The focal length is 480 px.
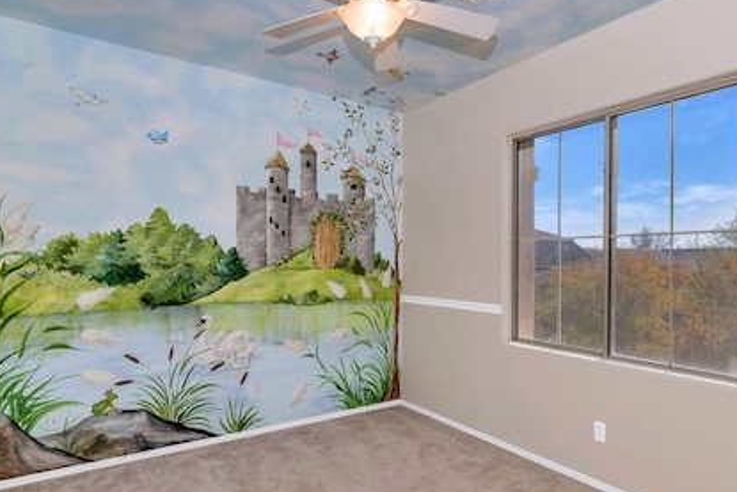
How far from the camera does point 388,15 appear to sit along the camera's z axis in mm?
1865

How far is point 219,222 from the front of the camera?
3.64 metres

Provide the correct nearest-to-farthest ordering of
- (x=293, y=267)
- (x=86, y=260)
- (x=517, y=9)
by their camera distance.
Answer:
(x=517, y=9) < (x=86, y=260) < (x=293, y=267)

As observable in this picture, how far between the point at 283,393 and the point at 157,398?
90 cm

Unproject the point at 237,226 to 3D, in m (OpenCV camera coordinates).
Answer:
(-0.97, -0.14, 3.70)

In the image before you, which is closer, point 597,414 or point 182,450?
point 597,414

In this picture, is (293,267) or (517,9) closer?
(517,9)

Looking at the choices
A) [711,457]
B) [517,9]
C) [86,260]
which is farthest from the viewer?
[86,260]

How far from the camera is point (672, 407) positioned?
2.31 meters

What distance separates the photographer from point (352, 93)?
4018 millimetres

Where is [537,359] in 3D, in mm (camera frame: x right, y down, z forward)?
(1133, 762, 3081)

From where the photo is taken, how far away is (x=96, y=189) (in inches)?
128

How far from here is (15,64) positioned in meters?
3.05

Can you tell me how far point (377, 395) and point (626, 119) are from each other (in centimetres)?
299

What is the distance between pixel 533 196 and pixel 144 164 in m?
2.68

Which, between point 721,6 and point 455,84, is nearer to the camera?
point 721,6

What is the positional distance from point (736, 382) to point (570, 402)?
0.92m

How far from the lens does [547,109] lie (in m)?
3.10

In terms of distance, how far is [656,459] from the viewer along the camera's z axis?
236 cm

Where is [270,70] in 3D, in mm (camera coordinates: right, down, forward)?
(-685, -1257, 3600)

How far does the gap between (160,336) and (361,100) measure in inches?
96.0

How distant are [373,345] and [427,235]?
111 centimetres

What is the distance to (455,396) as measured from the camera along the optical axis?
378cm
